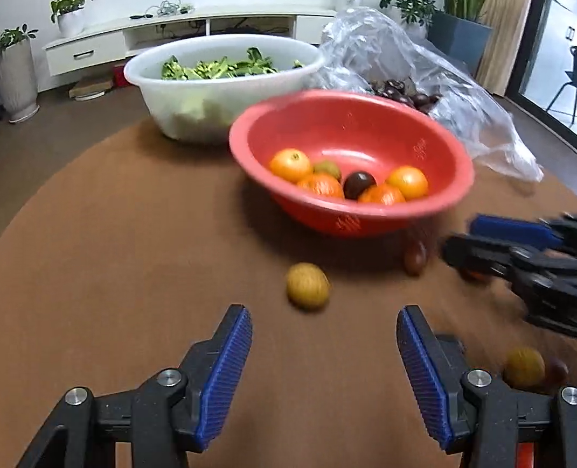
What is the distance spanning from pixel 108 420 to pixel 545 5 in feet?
9.822

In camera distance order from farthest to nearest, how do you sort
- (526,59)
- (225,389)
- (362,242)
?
(526,59)
(362,242)
(225,389)

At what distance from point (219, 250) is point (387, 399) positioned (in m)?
0.151

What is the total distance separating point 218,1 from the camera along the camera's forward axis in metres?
1.676

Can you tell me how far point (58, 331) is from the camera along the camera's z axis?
0.179 m

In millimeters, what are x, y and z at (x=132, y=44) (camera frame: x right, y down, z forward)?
(-969, -1118, 1610)

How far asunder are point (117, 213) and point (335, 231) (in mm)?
186

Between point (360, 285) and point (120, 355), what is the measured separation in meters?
0.162

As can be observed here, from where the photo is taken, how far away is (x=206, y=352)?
0.301ft

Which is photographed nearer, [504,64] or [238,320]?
[238,320]

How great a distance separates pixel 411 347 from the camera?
0.095 metres

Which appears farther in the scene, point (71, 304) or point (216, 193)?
point (216, 193)

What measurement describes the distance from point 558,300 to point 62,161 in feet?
5.272

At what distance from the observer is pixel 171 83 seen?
0.259 m

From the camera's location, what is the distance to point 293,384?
0.169m

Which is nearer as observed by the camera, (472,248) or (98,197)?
(472,248)

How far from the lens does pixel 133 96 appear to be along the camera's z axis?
65.31 inches

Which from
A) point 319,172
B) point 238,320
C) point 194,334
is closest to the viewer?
point 238,320

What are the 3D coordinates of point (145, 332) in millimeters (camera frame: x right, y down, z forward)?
(-90, 61, 186)

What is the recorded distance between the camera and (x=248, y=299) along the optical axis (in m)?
0.208

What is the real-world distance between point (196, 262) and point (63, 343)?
11.3 centimetres

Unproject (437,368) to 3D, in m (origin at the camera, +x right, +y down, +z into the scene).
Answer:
(0.039, 0.037, 0.077)

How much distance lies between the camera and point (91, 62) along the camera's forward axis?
4.861 ft
